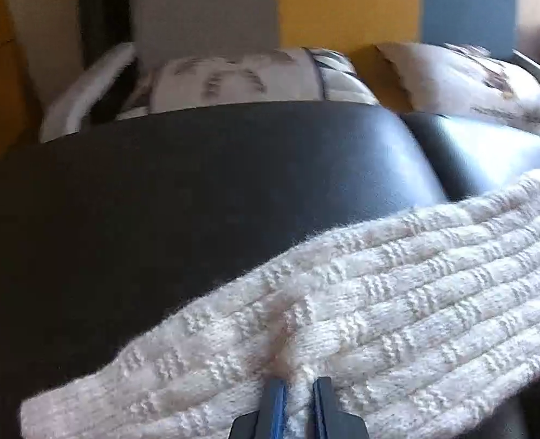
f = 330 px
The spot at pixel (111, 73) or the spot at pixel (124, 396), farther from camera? the spot at pixel (111, 73)
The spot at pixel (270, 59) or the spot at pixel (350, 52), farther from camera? the spot at pixel (350, 52)
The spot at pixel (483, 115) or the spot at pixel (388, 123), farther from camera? the spot at pixel (483, 115)
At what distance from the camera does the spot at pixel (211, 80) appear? 603 millimeters
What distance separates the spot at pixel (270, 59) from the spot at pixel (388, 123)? 443 millimeters
